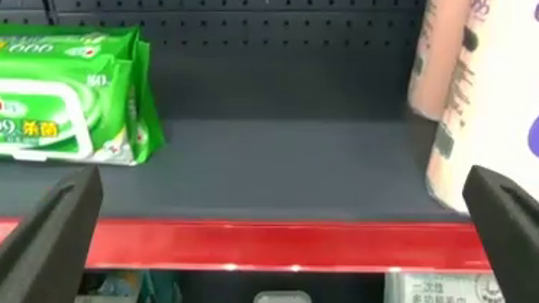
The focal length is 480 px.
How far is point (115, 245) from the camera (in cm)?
36.8
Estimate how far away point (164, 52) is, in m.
0.584
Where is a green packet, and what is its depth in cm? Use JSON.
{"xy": [34, 92], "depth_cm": 36.0}
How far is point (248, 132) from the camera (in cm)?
44.8
